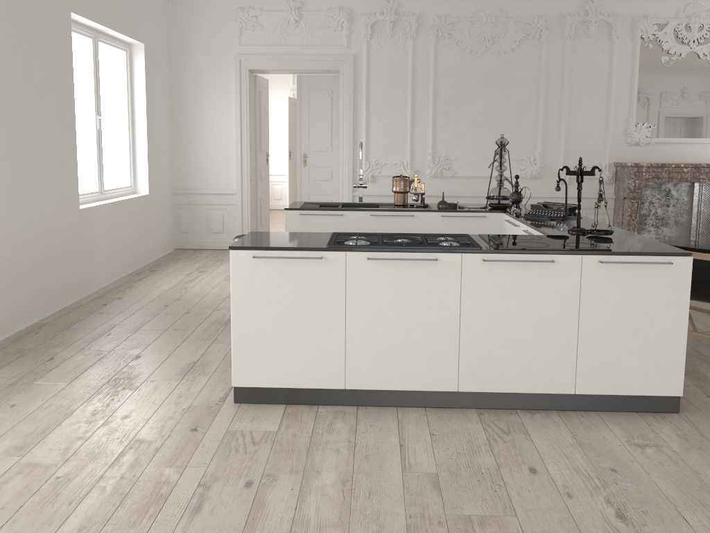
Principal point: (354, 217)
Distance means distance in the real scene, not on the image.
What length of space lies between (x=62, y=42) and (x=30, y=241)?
1.77m

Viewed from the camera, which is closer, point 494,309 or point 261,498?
point 261,498

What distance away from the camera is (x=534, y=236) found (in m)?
3.72

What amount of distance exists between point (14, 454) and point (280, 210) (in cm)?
1061

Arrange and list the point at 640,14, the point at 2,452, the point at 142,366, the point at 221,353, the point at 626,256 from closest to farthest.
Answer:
1. the point at 2,452
2. the point at 626,256
3. the point at 142,366
4. the point at 221,353
5. the point at 640,14

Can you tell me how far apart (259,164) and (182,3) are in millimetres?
2393

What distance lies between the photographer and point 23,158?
476cm

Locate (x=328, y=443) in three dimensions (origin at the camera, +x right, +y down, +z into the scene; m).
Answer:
(-0.13, 1.09, 2.97)

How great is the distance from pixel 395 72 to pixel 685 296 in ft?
17.9

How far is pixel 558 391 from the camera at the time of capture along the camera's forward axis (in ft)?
10.9

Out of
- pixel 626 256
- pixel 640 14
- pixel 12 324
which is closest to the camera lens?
pixel 626 256

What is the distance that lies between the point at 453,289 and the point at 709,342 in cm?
252

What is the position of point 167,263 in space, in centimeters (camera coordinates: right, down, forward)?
(-226, 55, 738)

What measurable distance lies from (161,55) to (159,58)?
7cm

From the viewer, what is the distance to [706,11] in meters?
7.81

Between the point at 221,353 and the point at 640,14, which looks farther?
the point at 640,14

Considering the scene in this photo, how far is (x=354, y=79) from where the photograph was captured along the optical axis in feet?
26.4

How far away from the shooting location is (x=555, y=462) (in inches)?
110

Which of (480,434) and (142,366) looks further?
(142,366)

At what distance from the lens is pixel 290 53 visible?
8.04 m

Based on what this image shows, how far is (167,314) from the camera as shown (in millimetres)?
5170

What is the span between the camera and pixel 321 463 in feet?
9.10

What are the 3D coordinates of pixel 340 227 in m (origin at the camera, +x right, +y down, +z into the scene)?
(-0.13, 0.09, 5.33)
